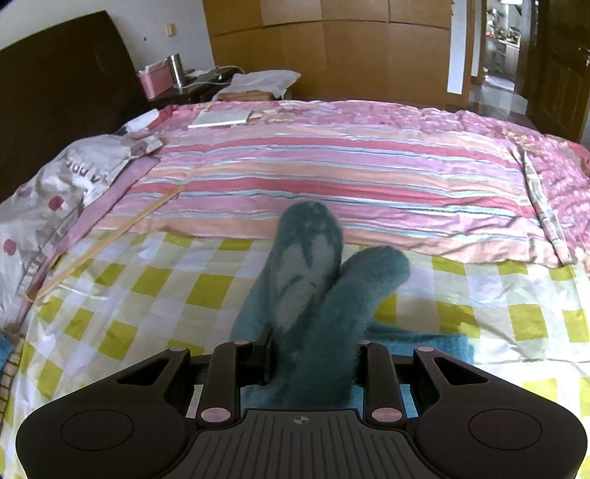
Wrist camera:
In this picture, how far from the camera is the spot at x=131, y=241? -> 530 mm.
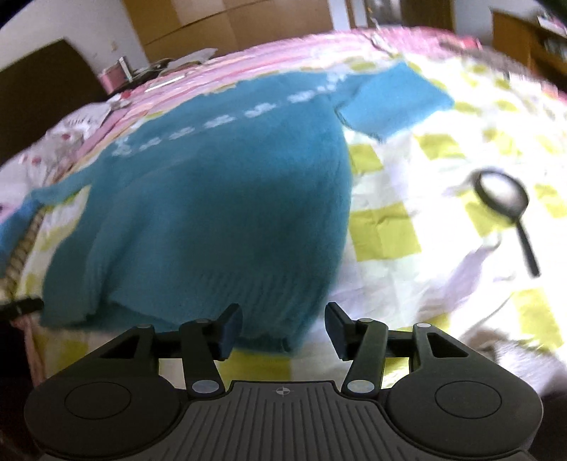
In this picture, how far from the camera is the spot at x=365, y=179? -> 257 mm.
